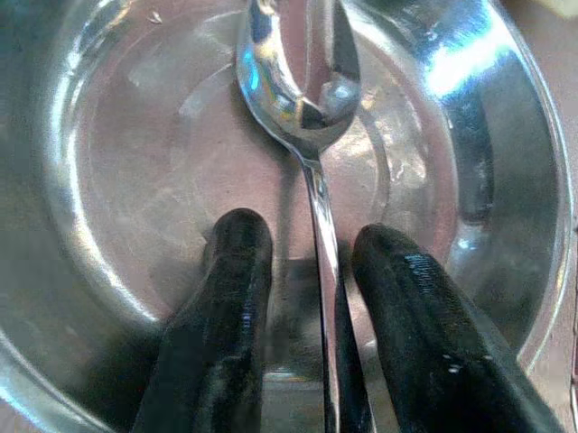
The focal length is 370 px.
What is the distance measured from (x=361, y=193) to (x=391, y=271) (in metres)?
0.058

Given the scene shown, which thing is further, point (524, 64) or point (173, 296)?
point (524, 64)

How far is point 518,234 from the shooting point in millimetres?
132

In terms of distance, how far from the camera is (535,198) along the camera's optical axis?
132 millimetres

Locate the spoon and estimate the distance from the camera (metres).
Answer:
(302, 80), 0.110 metres

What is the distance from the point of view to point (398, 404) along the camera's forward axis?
65 millimetres

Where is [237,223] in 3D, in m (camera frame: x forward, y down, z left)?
(0.091, 0.002, 0.013)

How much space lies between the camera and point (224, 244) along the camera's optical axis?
81 millimetres

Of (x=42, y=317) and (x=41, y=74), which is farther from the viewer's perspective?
(x=41, y=74)

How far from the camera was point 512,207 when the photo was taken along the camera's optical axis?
136 mm

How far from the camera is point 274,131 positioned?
113 millimetres

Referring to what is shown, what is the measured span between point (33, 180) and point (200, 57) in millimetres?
63

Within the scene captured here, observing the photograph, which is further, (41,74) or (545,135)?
(545,135)

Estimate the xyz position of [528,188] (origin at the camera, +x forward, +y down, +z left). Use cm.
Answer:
(13.3, -1.1, -8.9)

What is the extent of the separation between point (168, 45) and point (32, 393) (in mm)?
102

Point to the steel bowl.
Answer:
(506, 136)

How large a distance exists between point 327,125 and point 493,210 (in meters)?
0.077

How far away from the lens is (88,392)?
6.8 centimetres

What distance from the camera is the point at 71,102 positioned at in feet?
0.326
